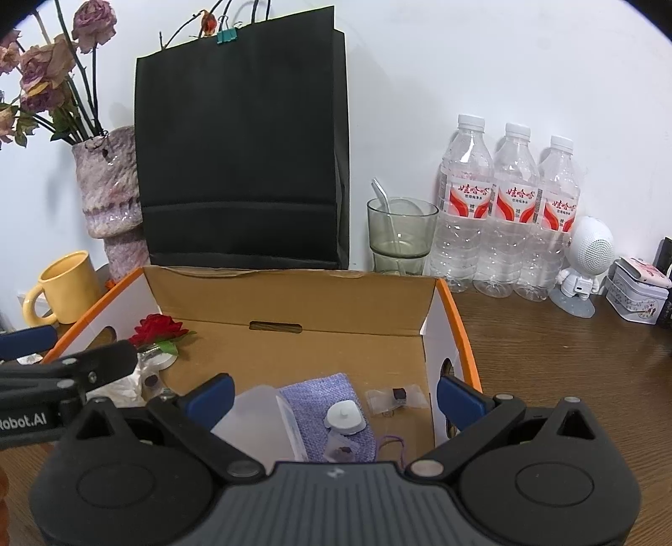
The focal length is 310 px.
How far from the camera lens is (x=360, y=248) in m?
0.432

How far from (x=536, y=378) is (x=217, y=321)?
34.5 centimetres

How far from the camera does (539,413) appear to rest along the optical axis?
75mm

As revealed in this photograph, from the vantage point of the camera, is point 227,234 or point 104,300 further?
point 227,234

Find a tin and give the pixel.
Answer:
[638,294]

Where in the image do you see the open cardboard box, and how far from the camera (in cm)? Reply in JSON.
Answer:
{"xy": [294, 303], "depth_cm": 30.6}

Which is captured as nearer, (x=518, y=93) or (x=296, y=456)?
(x=296, y=456)

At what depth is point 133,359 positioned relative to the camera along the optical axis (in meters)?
0.139

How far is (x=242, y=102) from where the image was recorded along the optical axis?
0.252 meters

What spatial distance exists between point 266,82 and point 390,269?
247 millimetres

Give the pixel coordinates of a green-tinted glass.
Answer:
[398,235]

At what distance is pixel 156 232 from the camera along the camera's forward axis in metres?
0.339

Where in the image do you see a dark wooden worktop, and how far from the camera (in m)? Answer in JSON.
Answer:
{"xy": [566, 349], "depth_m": 0.293}

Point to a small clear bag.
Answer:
(392, 399)

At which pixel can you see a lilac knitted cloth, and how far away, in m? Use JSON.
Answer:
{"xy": [308, 406], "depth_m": 0.232}

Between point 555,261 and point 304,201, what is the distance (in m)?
0.337

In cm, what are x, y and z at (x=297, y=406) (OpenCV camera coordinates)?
(-3.1, 8.0, 23.1)

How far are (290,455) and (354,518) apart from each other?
12.4cm

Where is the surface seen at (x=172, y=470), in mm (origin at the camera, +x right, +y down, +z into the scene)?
(-33, 34, 50)

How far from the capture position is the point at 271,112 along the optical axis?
252mm

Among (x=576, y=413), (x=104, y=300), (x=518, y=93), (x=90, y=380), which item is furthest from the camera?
(x=518, y=93)

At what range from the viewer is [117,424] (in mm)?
62

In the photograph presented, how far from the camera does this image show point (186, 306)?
0.328 meters
